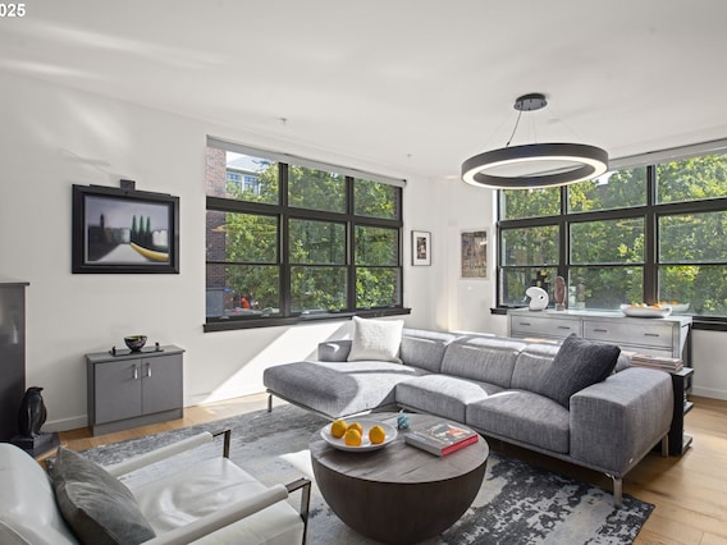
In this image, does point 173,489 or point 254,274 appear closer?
point 173,489

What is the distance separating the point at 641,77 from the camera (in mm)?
3255

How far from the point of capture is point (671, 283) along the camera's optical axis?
15.6ft

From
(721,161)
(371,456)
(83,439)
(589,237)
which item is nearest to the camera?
(371,456)

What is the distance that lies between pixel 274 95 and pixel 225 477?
3.01 metres

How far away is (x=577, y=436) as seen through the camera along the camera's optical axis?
254 centimetres

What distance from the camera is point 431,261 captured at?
6699 mm

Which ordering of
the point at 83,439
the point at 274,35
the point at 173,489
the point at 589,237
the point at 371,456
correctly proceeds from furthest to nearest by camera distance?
the point at 589,237 → the point at 83,439 → the point at 274,35 → the point at 371,456 → the point at 173,489

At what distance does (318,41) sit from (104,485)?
104 inches

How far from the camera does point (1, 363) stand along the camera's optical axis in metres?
3.21

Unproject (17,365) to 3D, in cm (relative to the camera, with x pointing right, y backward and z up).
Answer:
(-250, -331, -67)

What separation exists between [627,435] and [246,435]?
2.62m

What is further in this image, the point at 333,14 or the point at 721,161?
the point at 721,161

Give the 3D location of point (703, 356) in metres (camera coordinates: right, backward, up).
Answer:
(3.48, -4.47, -0.86)

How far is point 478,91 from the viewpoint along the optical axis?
357 centimetres

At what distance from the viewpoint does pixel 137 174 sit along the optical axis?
4025mm

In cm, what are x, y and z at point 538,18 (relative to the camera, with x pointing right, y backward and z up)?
(101, -255, 147)

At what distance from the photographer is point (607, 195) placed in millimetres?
5264

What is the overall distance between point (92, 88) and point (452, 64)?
2.88 metres

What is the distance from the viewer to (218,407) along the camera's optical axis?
4276 mm

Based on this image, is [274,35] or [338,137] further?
[338,137]

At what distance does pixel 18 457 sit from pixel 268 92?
3.10 metres

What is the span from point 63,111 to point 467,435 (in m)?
3.90
